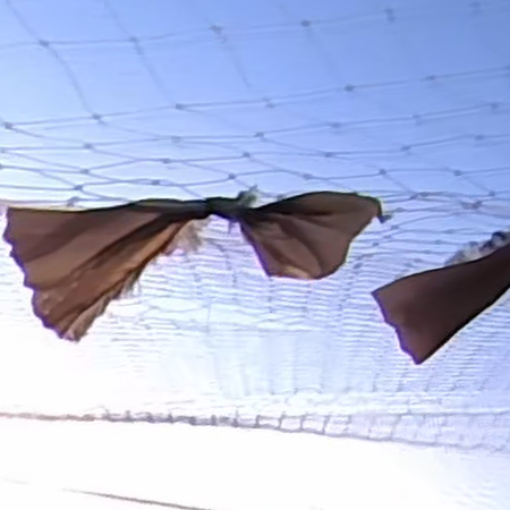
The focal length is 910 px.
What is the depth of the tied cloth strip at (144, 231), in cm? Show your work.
Edges: (4, 240), (382, 212)
True span ≈ 10.7 cm
Span in the image = √((382 - 4)² + (240 - 212)²) = 379 px
Depth = focal length × true span / span in the image = 910 × 10.7 / 379 = 25.7 cm
